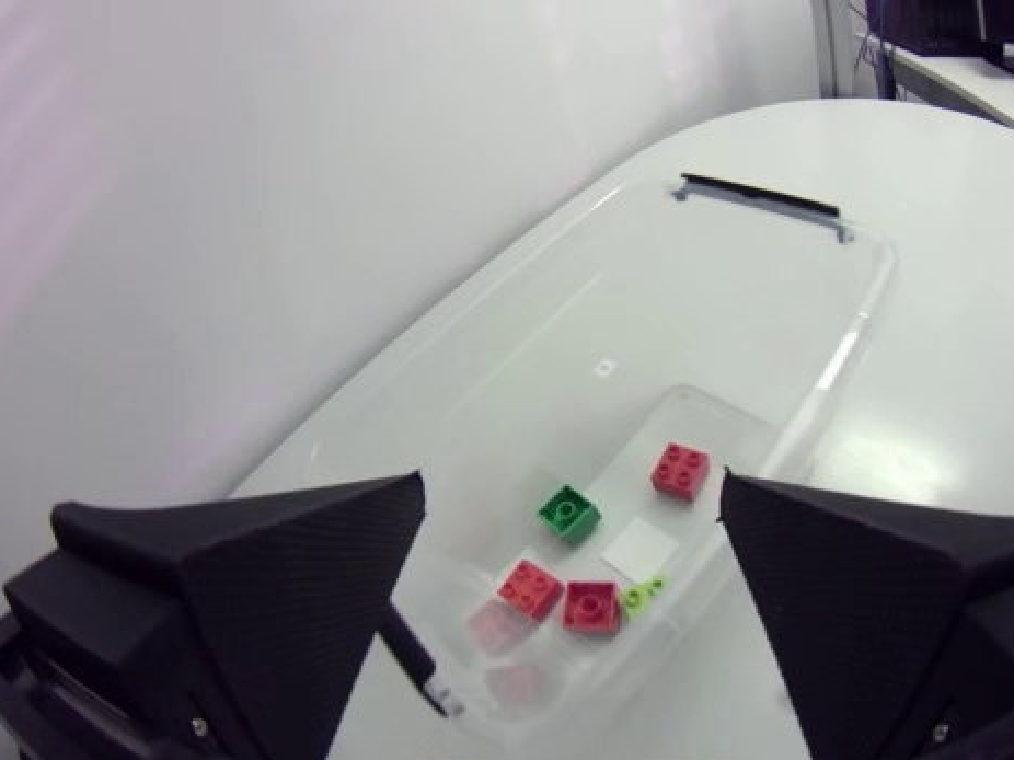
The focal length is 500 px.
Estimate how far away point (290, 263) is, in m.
0.476
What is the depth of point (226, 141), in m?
0.374
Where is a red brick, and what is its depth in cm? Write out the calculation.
Pixel: (684, 467)
Edges: (670, 498), (688, 446)
Size in the image = sqrt((688 - 670)^2 + (498 - 446)^2) = 55 px
True size: about 3.9 cm
Distance = focal length * true size / size in the image = 500 * 3.9 / 55 = 35.5 cm
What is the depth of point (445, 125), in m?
0.543
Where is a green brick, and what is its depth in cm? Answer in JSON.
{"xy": [570, 515], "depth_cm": 33.3}
